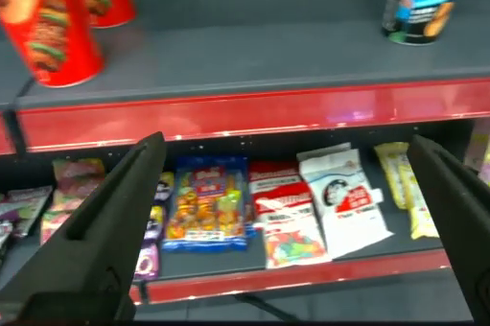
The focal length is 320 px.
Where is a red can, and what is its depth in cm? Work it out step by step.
Pixel: (36, 8)
Opposite edges: (13, 42), (79, 0)
Apparent size = √((79 − 13)² + (42 − 0)²) = 78 px
Physical size ≈ 6.9 cm
Distance from the camera = focal length × physical size ÷ apparent size = 320 × 6.9 ÷ 78 = 28.3 cm
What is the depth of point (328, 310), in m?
0.929
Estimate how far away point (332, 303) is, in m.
0.941
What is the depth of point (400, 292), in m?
0.963
